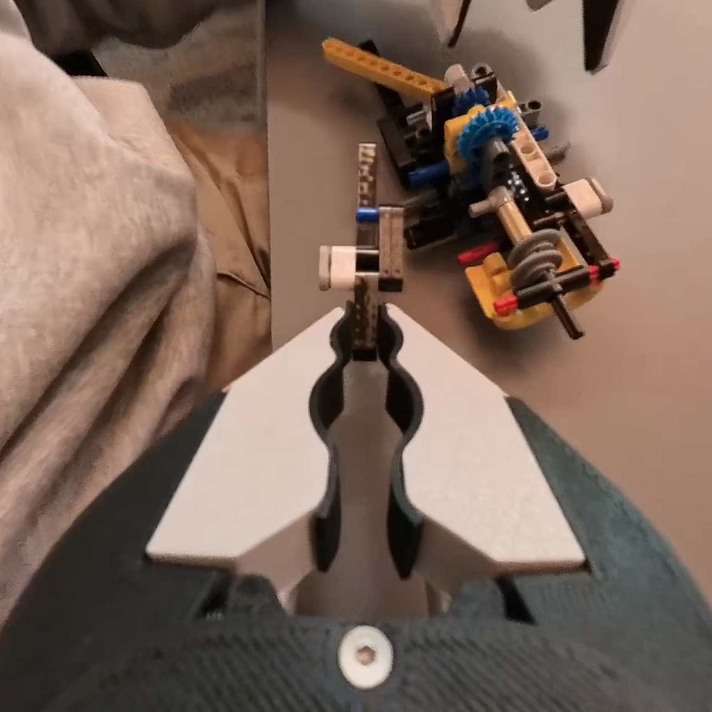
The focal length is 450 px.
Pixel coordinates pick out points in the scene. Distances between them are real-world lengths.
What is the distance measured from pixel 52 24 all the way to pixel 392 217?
0.993 ft

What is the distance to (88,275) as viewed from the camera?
0.16 metres

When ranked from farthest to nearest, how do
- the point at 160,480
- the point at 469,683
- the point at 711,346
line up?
the point at 711,346 > the point at 160,480 > the point at 469,683

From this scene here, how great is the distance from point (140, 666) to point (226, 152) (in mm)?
301

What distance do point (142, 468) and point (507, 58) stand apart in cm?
27.1

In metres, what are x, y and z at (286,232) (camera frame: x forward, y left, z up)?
(0.229, 0.035, 0.063)

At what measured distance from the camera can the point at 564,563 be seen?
0.208 ft

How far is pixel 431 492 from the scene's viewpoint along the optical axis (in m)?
0.07

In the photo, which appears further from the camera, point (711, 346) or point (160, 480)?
point (711, 346)

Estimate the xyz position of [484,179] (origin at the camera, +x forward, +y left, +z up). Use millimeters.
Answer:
(163, -47, 65)

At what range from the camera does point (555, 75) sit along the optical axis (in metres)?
0.23

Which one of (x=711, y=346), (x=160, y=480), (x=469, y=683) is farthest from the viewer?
(x=711, y=346)

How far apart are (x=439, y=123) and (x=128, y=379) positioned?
0.16 metres

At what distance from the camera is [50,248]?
155 millimetres

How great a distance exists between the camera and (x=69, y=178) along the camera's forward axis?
165 millimetres

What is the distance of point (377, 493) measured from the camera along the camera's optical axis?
17.1 cm

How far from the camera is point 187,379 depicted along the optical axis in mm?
194

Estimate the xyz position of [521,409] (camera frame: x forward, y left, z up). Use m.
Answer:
(0.091, -0.034, -0.011)

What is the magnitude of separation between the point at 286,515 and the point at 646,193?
20.7 centimetres

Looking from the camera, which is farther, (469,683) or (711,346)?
(711,346)

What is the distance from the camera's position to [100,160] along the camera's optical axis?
0.17m
